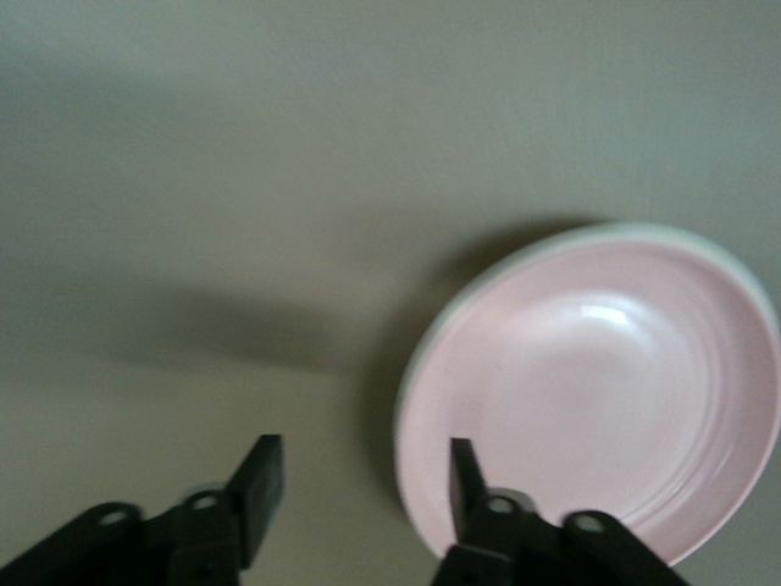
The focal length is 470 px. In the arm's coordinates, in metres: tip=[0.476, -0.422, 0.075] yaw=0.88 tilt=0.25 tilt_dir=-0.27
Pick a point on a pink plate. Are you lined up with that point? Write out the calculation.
Pink plate: pixel (605, 369)
Where the gripper would land: (357, 376)
Error right in the image: about 0.122 m
Error up in the image: about 0.002 m
Image right, in the arm's axes = (cos(yaw), sin(yaw)) = (cos(0.88), sin(0.88)) = (0.637, 0.771)
Image up, in the arm's axes = (-sin(yaw), cos(yaw)) = (-0.771, 0.637)
Move = error right * image right + error up * image up = 0.122 * (0.637, 0.771) + 0.002 * (-0.771, 0.637) = (0.076, 0.095) m
New position = tip + move = (0.476, -0.422) + (0.076, 0.095) = (0.552, -0.327) m
Length of the move = sqrt(0.076^2 + 0.095^2) = 0.122 m
Lined up (within 0.02 m)? 0.122 >= 0.02, so no
